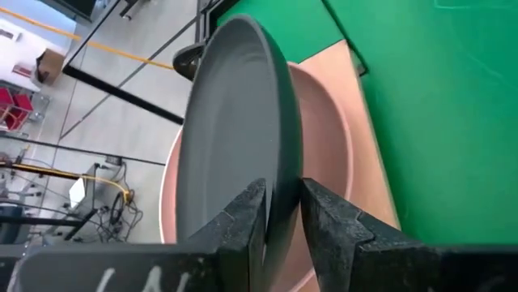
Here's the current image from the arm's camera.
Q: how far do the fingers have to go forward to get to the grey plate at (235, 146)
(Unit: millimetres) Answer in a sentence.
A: The remaining forward travel before the fingers are even with the grey plate at (235, 146) is 82 mm.
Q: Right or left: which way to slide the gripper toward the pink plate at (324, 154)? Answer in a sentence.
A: In this image, the pink plate at (324, 154) sits on the gripper's right.
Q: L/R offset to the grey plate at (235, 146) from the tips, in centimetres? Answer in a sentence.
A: To line the gripper up with the grey plate at (235, 146), it needs to move 2.9 cm to the left.
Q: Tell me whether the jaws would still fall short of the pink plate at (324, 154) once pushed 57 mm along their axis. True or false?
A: true
